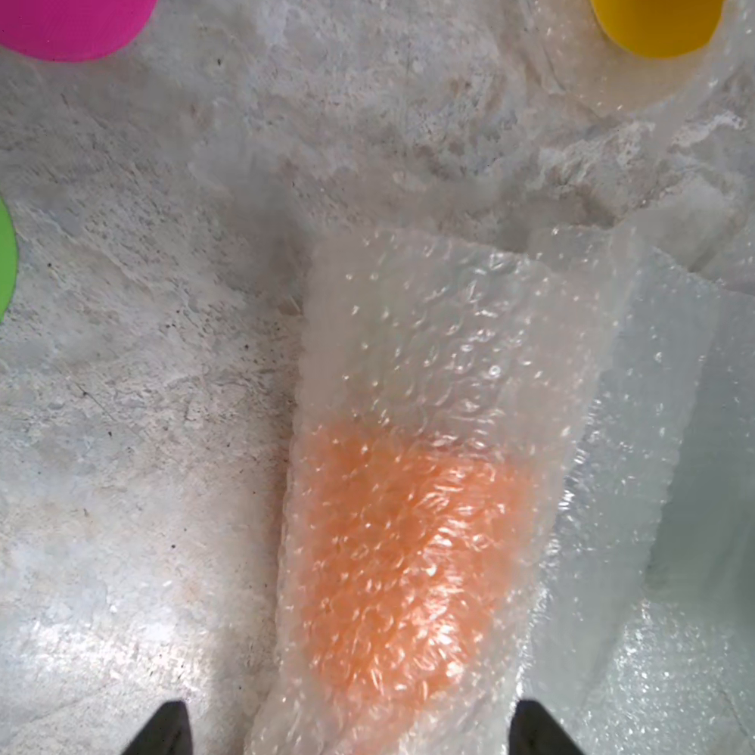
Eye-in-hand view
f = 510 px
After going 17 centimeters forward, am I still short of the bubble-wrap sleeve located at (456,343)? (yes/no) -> no
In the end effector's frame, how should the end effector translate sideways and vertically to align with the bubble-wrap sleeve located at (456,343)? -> right 0.032 meters; up 0.041 meters
